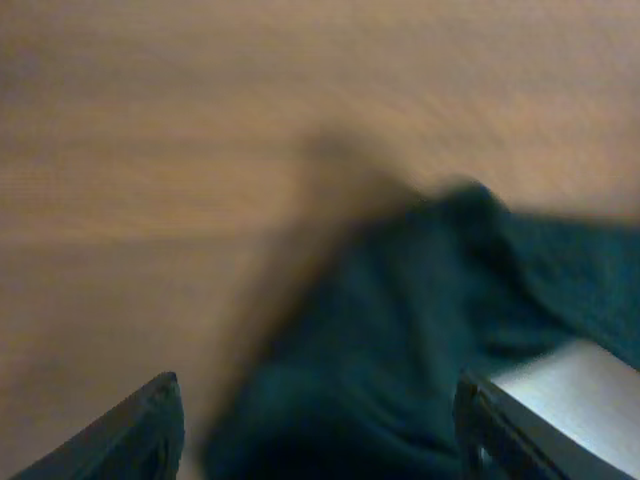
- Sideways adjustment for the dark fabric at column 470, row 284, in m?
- right 0.091 m
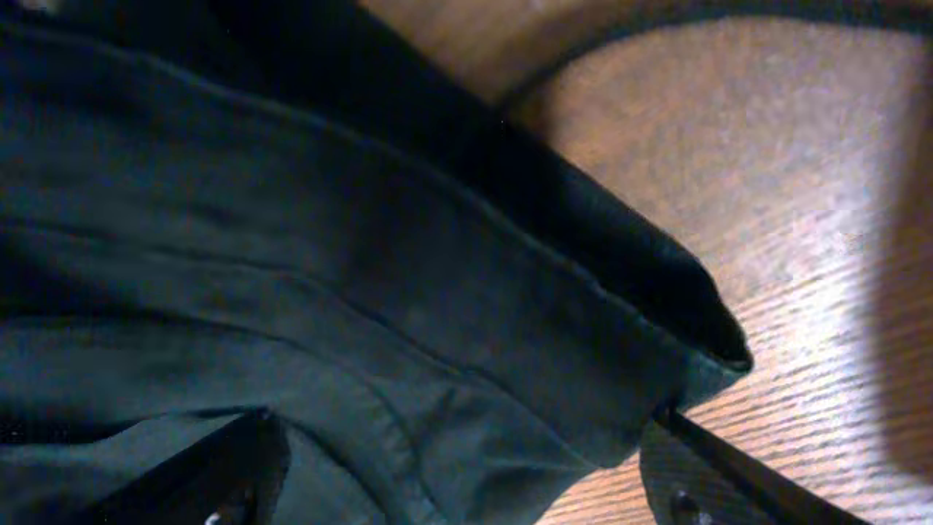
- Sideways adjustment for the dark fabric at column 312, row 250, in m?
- left 0.042 m
